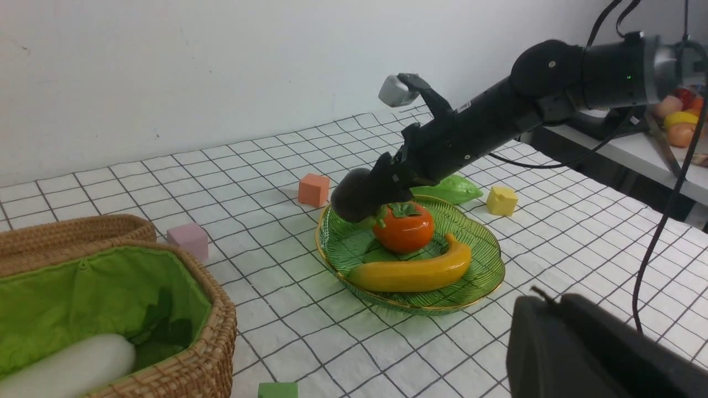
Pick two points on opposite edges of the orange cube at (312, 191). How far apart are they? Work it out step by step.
Actual size ~ 4.8 cm
Opposite edges: (309, 205), (317, 174)
Size in pixels = sqrt((317 - 309)**2 + (205 - 174)**2) = 32 px
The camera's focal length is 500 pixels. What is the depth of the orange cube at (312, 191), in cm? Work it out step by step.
Distance = focal length * actual size / size in pixels = 500 * 4.8 / 32 = 75.0 cm
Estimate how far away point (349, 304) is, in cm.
58.9
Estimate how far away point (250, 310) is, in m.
0.557
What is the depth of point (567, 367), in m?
0.088
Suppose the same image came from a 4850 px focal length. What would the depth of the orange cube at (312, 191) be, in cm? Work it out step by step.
Distance = focal length * actual size / size in pixels = 4850 * 4.8 / 32 = 727.5 cm
